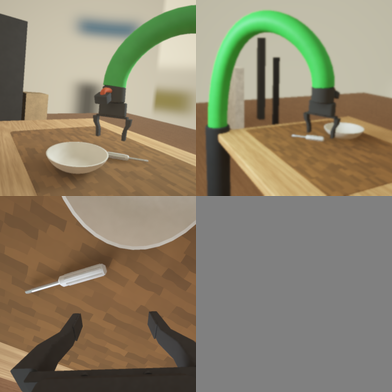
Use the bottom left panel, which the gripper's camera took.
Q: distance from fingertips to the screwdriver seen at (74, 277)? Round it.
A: Something like 0.07 metres.
